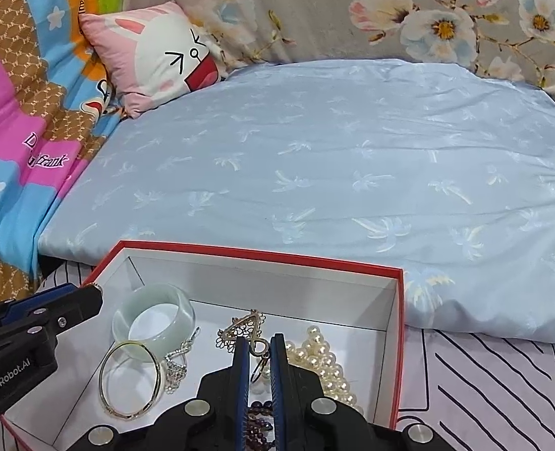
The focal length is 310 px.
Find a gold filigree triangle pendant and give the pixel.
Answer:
(242, 330)

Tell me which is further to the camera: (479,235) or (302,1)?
(302,1)

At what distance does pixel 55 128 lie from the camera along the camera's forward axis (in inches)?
19.66

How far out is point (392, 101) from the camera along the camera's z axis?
0.565 metres

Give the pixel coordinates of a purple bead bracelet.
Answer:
(259, 428)

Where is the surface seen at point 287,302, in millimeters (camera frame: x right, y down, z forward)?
(8, 57, 228)

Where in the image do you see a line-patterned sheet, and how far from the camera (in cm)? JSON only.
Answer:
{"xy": [511, 410], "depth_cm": 14.2}

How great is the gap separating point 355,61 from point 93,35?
0.711 metres

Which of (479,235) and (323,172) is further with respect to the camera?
(323,172)

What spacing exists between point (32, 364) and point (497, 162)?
498 millimetres

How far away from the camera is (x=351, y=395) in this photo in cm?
16.0

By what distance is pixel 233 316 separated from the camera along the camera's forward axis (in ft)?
0.801

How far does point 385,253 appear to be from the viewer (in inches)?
9.33

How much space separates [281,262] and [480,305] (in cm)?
14.9

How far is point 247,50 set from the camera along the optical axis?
0.880m

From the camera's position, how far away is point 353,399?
0.518 ft

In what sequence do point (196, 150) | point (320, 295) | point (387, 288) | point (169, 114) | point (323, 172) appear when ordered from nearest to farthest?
1. point (387, 288)
2. point (320, 295)
3. point (323, 172)
4. point (196, 150)
5. point (169, 114)

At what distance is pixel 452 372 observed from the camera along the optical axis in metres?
0.178

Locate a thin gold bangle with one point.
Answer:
(103, 380)

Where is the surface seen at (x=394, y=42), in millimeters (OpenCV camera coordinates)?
(335, -532, 740)

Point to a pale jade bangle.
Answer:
(158,294)

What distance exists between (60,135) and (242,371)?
61.5 centimetres
